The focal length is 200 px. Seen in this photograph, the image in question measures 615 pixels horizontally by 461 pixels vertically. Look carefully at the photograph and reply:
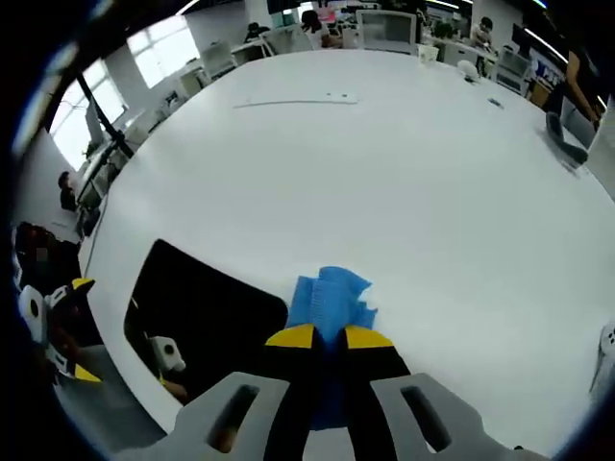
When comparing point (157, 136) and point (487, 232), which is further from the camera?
point (157, 136)

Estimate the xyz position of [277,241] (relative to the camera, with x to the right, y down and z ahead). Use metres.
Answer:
(-0.040, 0.007, 0.196)

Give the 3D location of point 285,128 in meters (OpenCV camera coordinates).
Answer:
(-0.052, -0.174, 0.295)

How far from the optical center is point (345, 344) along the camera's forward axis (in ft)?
0.27

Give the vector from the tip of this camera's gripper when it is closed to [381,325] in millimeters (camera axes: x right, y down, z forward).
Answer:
(40, 18, 19)

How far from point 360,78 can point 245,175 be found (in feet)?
1.28

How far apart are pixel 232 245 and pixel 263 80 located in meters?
0.56

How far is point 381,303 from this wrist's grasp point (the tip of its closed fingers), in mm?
50

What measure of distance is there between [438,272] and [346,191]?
12.5 centimetres

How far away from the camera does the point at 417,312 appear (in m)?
0.15

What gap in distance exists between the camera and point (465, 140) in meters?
0.24

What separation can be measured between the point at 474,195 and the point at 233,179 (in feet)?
1.02

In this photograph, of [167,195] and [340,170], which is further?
[167,195]

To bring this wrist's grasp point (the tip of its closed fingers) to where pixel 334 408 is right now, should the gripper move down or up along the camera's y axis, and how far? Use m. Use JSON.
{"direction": "down", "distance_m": 0.039}

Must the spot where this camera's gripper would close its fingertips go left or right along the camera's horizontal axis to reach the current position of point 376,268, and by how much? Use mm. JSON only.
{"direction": "right", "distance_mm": 40}

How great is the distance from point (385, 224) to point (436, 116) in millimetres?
263

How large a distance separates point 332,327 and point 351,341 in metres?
0.02

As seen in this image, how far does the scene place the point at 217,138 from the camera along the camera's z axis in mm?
324

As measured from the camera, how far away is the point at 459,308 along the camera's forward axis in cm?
13.9

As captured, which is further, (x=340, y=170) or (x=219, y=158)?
(x=219, y=158)

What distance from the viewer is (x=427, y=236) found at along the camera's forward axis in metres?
0.17

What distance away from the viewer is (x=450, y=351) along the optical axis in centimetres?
12.3

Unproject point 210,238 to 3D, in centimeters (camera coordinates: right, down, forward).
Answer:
(-12.4, 0.5, 21.1)

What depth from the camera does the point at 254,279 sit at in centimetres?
18.0

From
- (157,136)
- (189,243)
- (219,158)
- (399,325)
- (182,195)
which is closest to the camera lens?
(399,325)

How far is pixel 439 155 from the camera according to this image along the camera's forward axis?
224 millimetres

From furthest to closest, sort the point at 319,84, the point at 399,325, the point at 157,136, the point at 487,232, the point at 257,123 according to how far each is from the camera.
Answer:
the point at 157,136
the point at 319,84
the point at 257,123
the point at 487,232
the point at 399,325
